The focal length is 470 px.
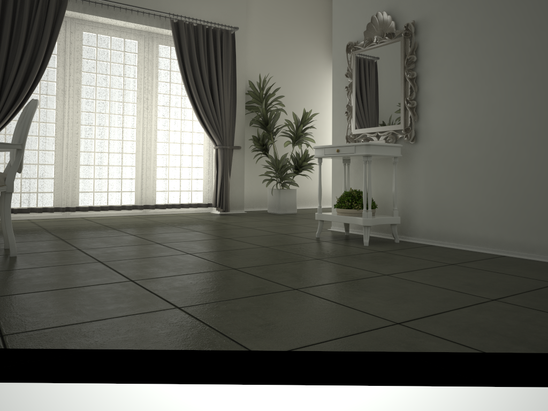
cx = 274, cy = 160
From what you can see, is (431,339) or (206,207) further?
(206,207)

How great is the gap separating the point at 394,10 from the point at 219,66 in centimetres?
296

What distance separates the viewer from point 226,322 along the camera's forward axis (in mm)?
1700

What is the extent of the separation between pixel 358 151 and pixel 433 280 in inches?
58.1

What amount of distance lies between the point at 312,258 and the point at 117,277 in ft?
4.06

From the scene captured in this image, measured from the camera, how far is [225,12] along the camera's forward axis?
687 centimetres

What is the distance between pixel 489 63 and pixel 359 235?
1.84 metres

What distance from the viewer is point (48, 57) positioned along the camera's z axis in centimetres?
531

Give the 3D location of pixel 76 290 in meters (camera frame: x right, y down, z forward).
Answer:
(-0.90, 0.59, 2.16)

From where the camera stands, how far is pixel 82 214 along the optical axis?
593 centimetres

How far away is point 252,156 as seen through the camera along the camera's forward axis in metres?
7.43

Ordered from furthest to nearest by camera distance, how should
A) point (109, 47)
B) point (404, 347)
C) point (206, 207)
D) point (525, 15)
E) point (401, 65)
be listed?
point (206, 207) → point (109, 47) → point (401, 65) → point (525, 15) → point (404, 347)

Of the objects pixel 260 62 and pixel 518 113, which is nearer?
pixel 518 113

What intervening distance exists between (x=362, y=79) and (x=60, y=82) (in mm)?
3541

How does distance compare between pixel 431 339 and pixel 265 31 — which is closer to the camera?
pixel 431 339

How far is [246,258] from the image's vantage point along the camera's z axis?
3.06 m

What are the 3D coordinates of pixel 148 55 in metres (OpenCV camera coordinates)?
(-1.64, -1.37, 6.16)

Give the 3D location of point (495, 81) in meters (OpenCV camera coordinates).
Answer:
(1.57, -0.57, 3.36)

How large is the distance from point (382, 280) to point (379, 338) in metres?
0.90

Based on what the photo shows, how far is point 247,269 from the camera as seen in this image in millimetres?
2688

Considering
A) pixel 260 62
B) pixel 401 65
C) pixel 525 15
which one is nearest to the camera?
pixel 525 15

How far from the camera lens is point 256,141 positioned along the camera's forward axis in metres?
6.99

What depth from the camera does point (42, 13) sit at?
532cm
